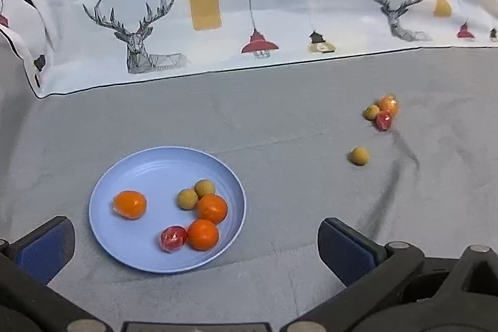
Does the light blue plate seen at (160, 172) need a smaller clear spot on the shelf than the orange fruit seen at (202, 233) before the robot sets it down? No.
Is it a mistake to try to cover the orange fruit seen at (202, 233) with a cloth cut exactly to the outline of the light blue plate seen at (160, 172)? No.
